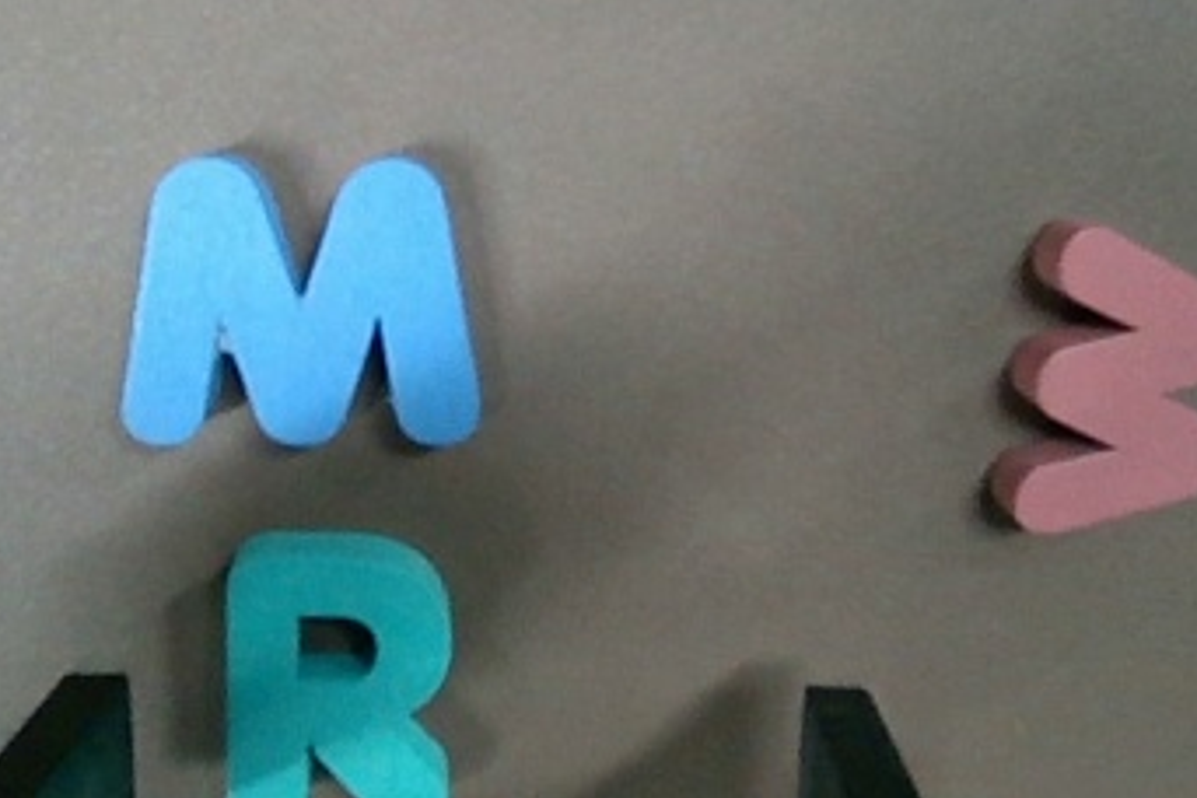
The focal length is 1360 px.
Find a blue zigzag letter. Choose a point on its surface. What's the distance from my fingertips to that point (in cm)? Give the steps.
Where the fingertips would meet: at (464, 769), depth ≈ 16.4 cm
Blue zigzag letter: at (225, 295), depth ≈ 14.3 cm
Ahead = object depth - fingertip depth = 14.3 - 16.4 = -2.1 cm
Right of the fingertips ≈ -2.4 cm
Down from the fingertips ≈ -5.8 cm
Distance = √(ahead² + right² + down²) = √((-2.1)² + (-2.4)² + (-5.8)²) = 6.6 cm
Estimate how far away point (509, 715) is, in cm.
16.1
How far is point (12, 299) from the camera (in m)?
0.15
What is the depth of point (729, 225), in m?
0.15
